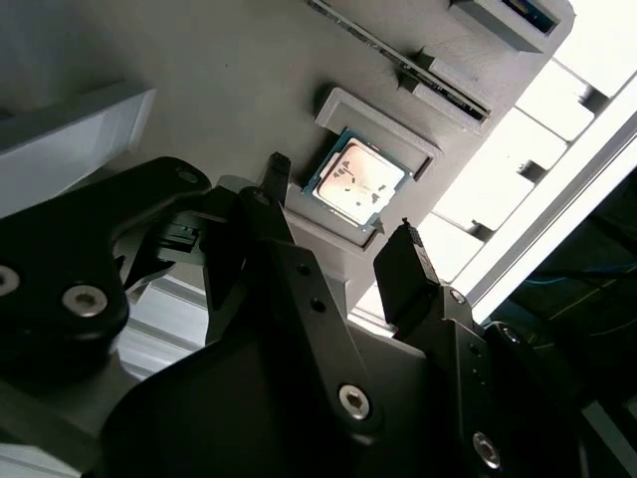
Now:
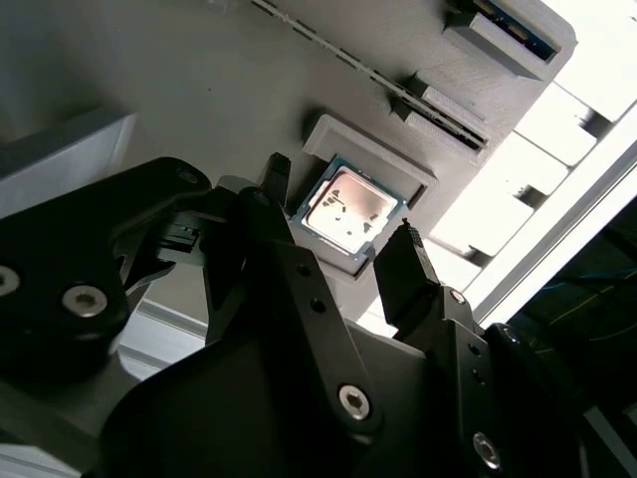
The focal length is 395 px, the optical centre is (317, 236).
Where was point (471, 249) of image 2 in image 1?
[474, 224]
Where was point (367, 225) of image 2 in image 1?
[375, 196]
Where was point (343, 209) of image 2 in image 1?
[353, 180]
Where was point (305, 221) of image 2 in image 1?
[316, 192]
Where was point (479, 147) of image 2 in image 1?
[483, 117]
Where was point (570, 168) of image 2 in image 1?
[569, 144]
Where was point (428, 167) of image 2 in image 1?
[434, 139]
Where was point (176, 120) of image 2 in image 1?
[194, 94]
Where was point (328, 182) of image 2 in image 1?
[339, 154]
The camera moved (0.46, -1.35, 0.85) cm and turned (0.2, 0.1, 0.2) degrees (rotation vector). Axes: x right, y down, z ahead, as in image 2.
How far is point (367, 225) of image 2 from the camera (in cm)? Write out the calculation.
Match in image 1: (375, 196)
Lens distortion: small
Corrected for the turn = (375, 196) rotated by (-0.2, -0.1, -0.2) degrees = (374, 197)
Parallax in y = 197 - 225 = -28 px
Pixels from centre = 197 - 236 = -39 px
Depth = (focal length * move down - pixels from centre * move ahead) / parallax = (395 * (-1.35) - (-39) * 0.85) / (-28) = (-533.25 - (-33.15)) / (-28) = -500.1 / (-28) = 17.9 cm
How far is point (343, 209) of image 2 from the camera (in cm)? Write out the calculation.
Match in image 1: (353, 180)
Lens distortion: small
Corrected for the turn = (353, 180) rotated by (-0.2, -0.1, -0.2) degrees = (352, 181)
Parallax in y = 181 - 209 = -28 px
Pixels from centre = 181 - 236 = -55 px
Depth = (focal length * move down - pixels from centre * move ahead) / parallax = (395 * (-1.35) - (-55) * 0.85) / (-28) = (-533.25 - (-46.75)) / (-28) = -486.5 / (-28) = 17.4 cm
